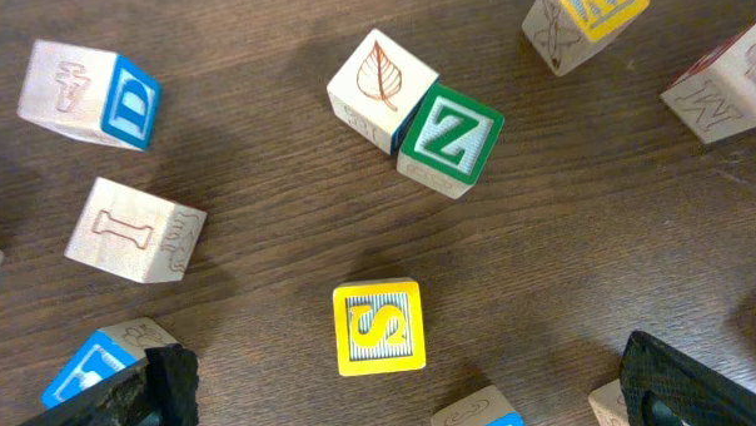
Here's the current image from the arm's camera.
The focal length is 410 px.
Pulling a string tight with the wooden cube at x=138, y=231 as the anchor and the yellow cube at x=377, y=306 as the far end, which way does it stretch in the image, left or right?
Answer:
right
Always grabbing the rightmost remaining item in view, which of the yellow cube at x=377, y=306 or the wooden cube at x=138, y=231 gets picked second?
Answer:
the wooden cube
